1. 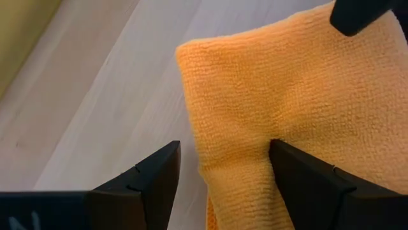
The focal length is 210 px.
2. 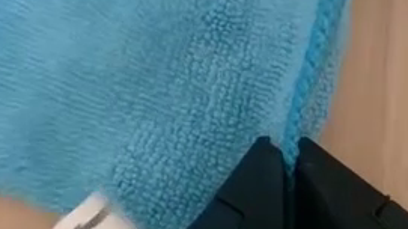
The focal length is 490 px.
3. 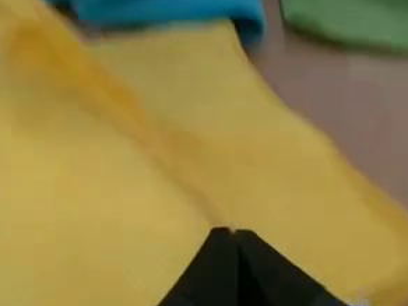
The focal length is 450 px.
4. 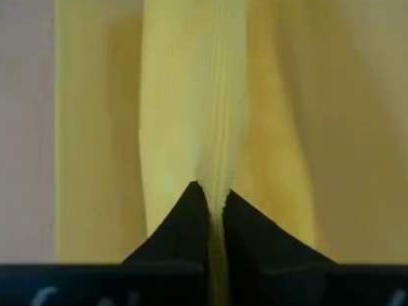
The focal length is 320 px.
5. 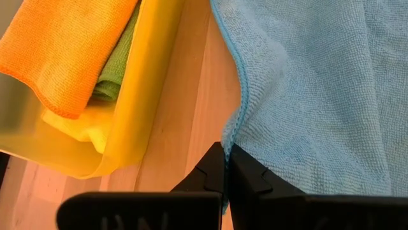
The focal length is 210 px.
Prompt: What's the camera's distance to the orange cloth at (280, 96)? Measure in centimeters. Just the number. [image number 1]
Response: 10.2

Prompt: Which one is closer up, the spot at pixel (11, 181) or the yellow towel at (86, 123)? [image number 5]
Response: yellow towel at (86, 123)

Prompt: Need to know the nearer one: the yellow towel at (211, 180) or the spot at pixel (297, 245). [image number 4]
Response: spot at pixel (297, 245)

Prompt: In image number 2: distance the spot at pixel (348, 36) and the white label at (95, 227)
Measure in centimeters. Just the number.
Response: 7.6

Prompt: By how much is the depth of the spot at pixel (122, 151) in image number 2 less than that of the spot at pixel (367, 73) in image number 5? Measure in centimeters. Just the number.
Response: 3.1

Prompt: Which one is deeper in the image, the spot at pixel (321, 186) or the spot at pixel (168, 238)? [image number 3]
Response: spot at pixel (321, 186)

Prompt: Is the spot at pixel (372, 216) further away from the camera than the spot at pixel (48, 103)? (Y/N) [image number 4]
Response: N.

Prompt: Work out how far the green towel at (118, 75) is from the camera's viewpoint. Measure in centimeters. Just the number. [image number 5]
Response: 17.7

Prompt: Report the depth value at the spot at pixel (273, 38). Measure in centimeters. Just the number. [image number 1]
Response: 10.0

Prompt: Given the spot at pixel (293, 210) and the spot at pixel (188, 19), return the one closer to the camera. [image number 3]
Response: spot at pixel (293, 210)

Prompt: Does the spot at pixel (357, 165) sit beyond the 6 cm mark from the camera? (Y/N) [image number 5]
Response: Y.

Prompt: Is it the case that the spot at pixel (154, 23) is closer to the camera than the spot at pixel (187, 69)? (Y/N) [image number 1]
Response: N.

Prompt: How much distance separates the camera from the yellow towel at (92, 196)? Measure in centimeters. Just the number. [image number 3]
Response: 16.8

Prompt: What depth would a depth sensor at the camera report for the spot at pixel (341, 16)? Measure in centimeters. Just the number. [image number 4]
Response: 22.1

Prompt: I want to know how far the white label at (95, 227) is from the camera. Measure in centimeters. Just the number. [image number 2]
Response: 11.6

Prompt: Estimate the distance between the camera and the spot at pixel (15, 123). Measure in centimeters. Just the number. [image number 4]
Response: 20.2

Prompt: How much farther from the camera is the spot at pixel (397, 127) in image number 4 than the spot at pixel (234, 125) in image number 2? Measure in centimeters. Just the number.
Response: 7.7

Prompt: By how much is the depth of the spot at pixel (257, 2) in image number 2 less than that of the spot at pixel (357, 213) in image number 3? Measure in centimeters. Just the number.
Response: 6.4

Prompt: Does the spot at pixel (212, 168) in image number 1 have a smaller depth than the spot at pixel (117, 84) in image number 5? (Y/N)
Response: Y.

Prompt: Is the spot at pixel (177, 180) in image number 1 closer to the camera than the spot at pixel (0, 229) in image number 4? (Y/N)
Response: Y.

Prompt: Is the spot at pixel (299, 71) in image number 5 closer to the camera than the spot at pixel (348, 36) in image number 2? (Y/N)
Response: N.

